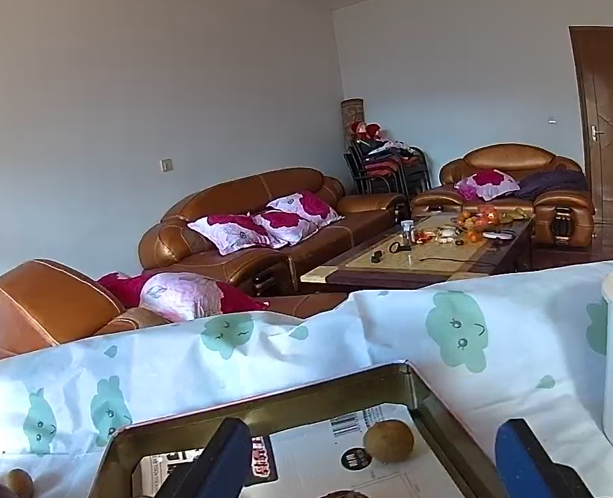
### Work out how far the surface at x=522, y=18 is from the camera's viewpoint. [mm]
I'd estimate 3344 mm.

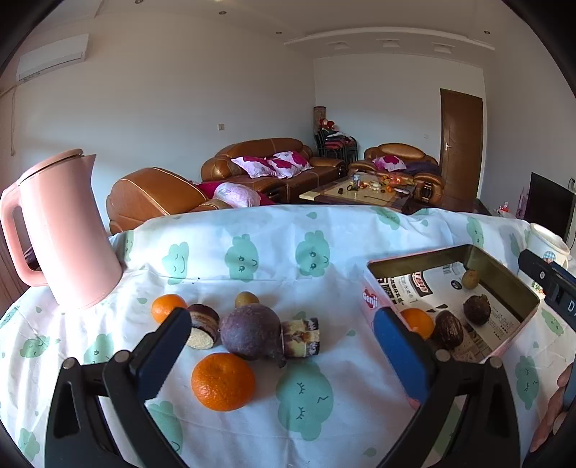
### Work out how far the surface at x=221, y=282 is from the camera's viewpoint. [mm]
I'd estimate 274 mm.

